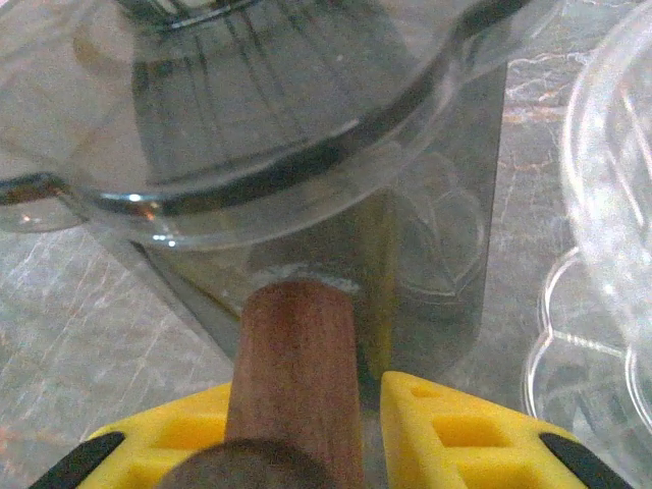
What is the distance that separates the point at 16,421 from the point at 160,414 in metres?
0.119

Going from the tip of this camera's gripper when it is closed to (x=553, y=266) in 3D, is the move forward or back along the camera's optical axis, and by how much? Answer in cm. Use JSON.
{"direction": "forward", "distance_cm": 3.5}

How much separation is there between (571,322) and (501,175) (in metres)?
0.062

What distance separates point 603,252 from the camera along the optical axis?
0.126 meters

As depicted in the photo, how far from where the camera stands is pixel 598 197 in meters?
0.138

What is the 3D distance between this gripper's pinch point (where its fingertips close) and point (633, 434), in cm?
7.5

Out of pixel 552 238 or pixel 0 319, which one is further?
pixel 0 319

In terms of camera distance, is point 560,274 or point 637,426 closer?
point 637,426

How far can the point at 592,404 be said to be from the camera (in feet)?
0.335

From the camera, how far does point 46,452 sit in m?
0.135

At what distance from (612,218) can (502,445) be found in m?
0.104

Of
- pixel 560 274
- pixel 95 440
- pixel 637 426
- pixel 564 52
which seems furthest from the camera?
pixel 564 52

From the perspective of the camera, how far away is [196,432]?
0.072 meters

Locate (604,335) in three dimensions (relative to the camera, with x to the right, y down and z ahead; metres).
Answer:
(0.077, 0.026, 0.110)

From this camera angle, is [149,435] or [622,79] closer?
[149,435]

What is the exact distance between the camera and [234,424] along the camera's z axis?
61mm

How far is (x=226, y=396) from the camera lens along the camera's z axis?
0.075 meters

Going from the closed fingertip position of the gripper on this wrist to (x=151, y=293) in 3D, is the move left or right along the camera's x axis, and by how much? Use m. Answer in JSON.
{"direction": "left", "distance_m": 0.074}

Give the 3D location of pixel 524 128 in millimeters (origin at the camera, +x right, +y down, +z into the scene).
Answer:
(80, -47, 164)

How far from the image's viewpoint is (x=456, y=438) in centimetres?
7.1

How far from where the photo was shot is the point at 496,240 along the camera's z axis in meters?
0.138

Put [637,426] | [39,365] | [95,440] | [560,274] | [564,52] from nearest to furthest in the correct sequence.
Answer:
1. [95,440]
2. [637,426]
3. [560,274]
4. [39,365]
5. [564,52]

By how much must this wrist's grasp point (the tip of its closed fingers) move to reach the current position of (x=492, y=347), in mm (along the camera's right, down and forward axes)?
(48, -3, 25)

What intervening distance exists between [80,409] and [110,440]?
10.1 centimetres

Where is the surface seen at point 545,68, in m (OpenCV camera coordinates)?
(0.099, -0.079, 0.181)

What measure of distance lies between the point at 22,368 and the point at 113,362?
0.043m

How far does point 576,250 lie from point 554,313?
0.083 ft
